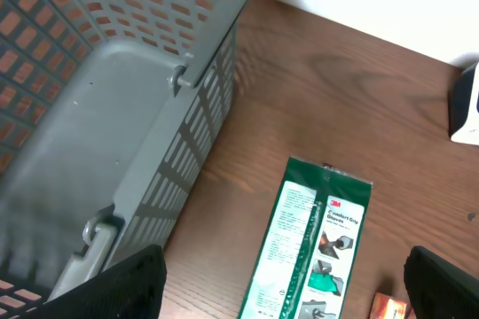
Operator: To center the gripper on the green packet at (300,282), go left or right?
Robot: right
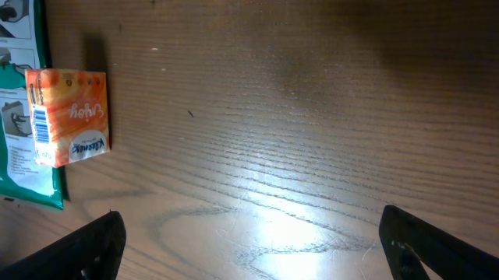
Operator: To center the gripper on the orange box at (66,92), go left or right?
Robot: left
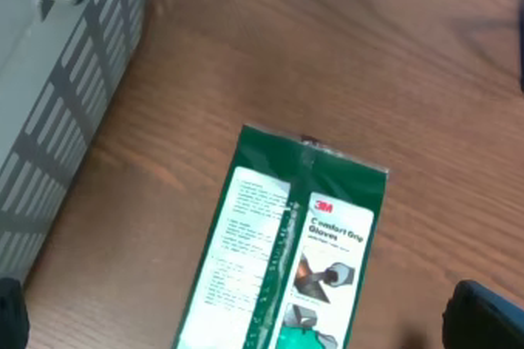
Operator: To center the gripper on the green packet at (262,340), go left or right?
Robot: right
